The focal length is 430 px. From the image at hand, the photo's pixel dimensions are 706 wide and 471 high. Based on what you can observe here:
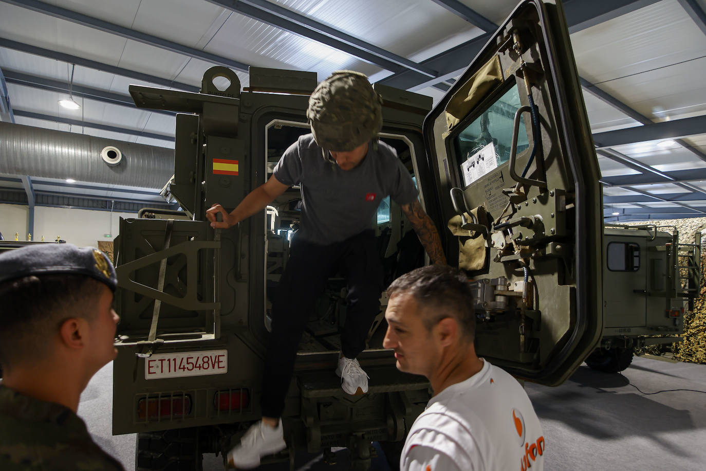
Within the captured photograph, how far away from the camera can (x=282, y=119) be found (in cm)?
266

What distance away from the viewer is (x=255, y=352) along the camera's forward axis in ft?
7.60

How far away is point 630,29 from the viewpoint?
5.07 metres

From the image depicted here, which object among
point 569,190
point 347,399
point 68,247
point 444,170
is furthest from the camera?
point 444,170

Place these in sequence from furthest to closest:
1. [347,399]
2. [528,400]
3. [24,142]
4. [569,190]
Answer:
[24,142] > [347,399] > [569,190] > [528,400]

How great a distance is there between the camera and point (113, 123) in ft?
31.6

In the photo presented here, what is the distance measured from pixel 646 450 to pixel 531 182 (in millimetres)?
3129

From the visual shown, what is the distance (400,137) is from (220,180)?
134cm

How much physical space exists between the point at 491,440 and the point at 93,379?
5.88m

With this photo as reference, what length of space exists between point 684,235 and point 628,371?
339 centimetres

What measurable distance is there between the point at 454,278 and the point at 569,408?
4.54 m

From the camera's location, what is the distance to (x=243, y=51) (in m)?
6.02

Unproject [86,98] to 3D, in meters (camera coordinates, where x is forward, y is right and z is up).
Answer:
(7.83, -4.91, 2.52)

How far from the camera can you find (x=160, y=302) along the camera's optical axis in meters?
2.21

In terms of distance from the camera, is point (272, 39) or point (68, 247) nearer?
point (68, 247)

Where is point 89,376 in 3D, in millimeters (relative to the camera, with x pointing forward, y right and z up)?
(892, -553, -296)

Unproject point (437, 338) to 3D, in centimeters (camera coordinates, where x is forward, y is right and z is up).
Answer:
(121, 24, -29)

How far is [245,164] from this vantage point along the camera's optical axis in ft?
8.18

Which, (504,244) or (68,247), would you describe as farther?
(504,244)

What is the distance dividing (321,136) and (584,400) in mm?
5008

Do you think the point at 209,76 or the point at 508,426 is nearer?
the point at 508,426

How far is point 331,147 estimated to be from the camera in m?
1.99

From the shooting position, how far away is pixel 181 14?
5.15 meters
